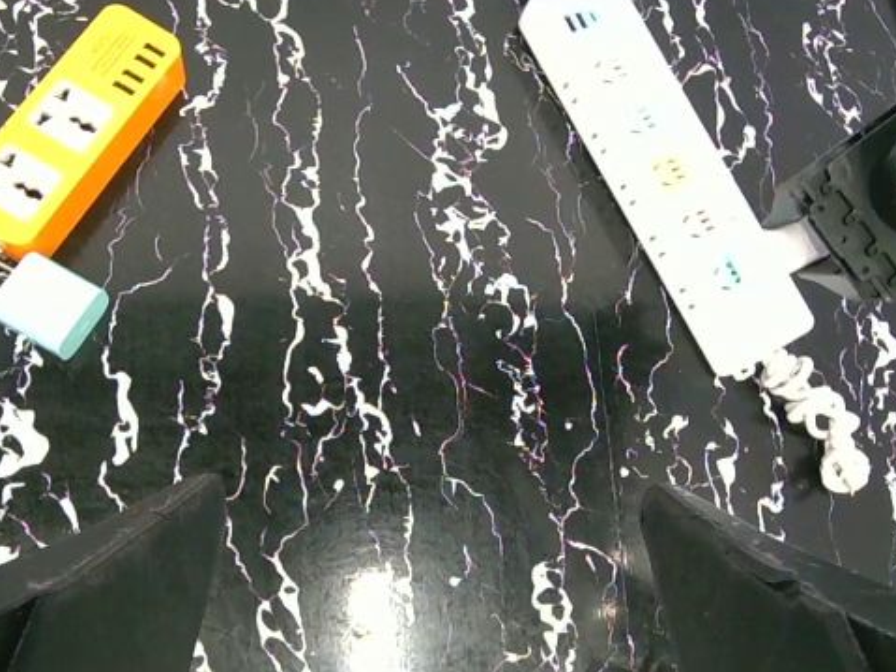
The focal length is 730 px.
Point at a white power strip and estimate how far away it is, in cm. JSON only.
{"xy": [737, 300], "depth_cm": 50.3}
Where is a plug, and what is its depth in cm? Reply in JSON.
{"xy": [43, 300], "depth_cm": 38.3}
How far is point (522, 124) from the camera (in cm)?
51.9
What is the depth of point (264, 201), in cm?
45.6
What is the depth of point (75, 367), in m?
0.41
